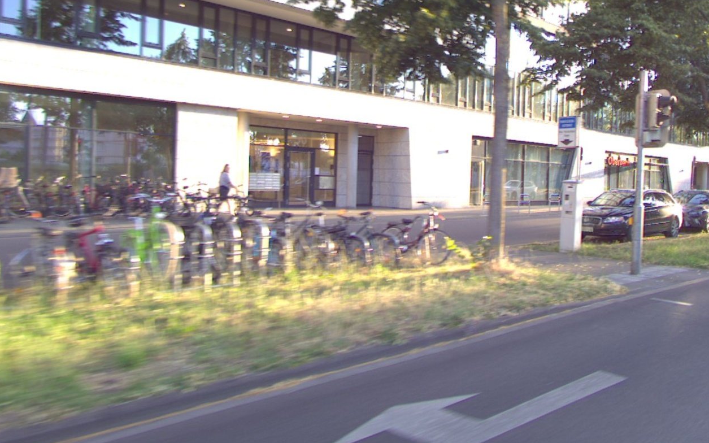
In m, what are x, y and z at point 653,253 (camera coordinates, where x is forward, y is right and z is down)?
(11.94, 6.37, 0.66)

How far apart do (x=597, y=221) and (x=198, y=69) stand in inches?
524

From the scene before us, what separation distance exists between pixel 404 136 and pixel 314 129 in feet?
13.6

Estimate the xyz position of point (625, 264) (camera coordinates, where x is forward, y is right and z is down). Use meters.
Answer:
(10.76, 5.19, 0.79)

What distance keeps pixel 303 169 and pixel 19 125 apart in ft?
37.1

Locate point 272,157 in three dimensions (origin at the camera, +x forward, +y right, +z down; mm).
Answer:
(29985, -4410, -3309)

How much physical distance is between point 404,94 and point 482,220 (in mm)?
7454

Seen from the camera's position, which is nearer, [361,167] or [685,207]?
[685,207]

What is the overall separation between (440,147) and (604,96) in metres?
12.6

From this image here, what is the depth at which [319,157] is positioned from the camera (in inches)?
1043

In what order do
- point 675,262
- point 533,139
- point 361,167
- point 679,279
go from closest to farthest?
1. point 679,279
2. point 675,262
3. point 361,167
4. point 533,139

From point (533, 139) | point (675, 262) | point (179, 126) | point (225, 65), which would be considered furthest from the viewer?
point (533, 139)

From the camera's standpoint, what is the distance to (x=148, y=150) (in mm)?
23693

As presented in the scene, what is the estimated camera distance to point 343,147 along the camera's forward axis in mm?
25615

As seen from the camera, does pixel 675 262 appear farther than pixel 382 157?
No

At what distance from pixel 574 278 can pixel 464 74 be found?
483cm

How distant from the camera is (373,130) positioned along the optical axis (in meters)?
26.7

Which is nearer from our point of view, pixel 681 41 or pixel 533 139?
pixel 681 41

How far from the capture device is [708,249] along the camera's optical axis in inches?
482

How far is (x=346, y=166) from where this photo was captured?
25764 mm

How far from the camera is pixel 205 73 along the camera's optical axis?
18.8 metres

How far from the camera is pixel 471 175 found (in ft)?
111

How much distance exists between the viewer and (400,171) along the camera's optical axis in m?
26.1
